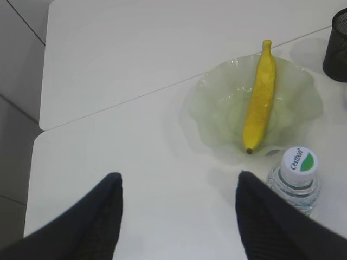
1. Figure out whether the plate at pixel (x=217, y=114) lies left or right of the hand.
right
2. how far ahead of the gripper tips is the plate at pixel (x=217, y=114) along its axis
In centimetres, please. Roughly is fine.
39
